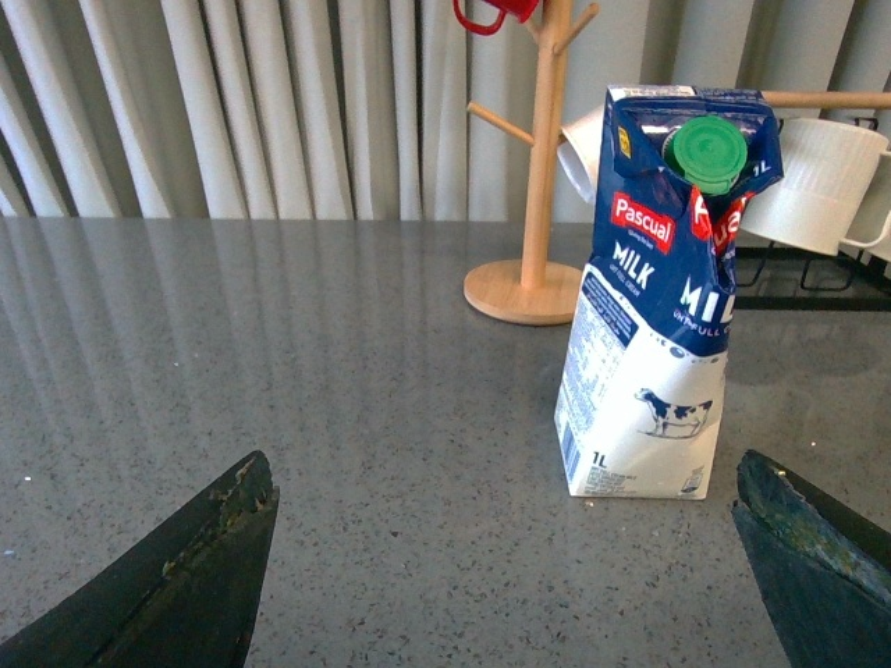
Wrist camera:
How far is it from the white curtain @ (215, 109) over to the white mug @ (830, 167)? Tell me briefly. Somewhere around 63.9 centimetres.
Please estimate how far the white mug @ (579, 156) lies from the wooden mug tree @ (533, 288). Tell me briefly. Approximately 12.8 centimetres.
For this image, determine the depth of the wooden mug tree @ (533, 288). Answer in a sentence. It's roughly 51.6 centimetres from the lens.
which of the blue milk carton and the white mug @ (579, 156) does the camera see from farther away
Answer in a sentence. The white mug, it's more distant.
